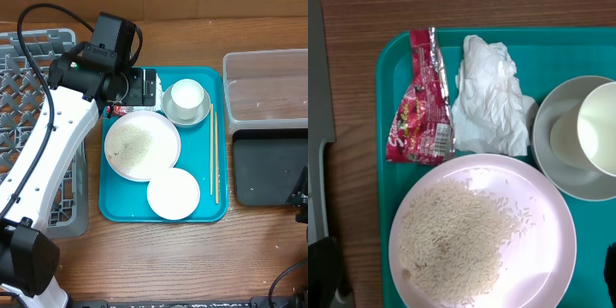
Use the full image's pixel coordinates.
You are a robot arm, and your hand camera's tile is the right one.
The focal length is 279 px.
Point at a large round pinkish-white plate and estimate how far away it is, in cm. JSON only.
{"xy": [542, 256], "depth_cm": 29.4}
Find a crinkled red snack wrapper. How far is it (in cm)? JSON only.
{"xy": [418, 107], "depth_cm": 28.8}
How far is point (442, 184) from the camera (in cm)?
28.7
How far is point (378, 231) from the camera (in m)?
0.288
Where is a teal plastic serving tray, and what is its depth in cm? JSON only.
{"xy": [390, 197], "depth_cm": 28.2}
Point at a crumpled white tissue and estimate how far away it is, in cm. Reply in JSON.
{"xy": [487, 94], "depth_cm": 27.7}
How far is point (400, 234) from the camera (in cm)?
27.6
